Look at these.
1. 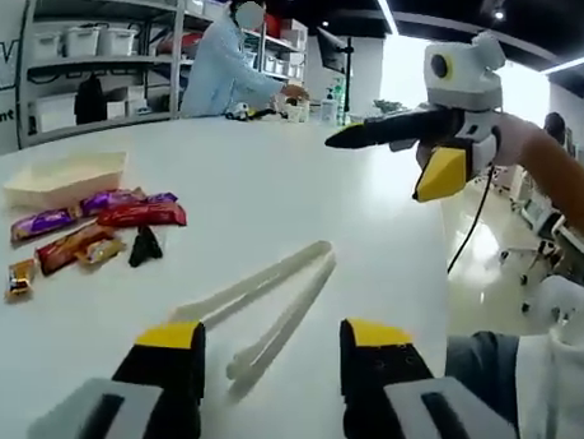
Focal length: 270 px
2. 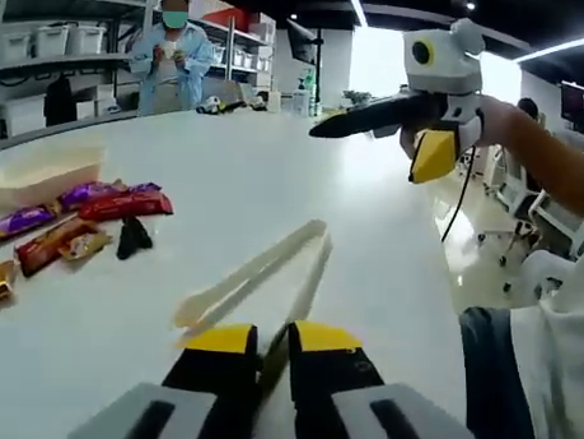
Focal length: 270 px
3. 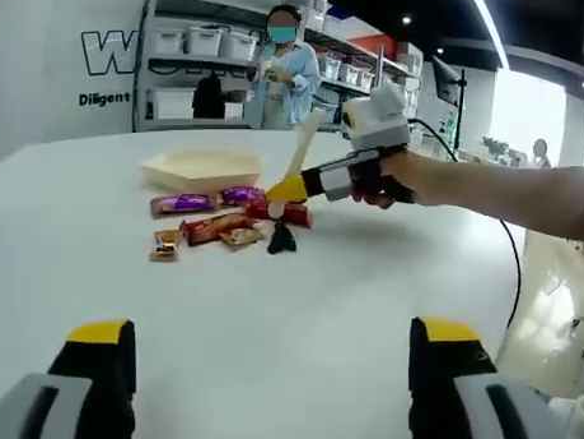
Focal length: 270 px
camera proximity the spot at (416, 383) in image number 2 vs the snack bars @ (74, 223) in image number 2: The spot at (416, 383) in image number 2.
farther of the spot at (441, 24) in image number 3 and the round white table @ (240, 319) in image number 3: The spot at (441, 24) in image number 3.
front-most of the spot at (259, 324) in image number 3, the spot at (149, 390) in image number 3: The spot at (149, 390) in image number 3.
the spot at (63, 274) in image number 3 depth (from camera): 16.6 centimetres.
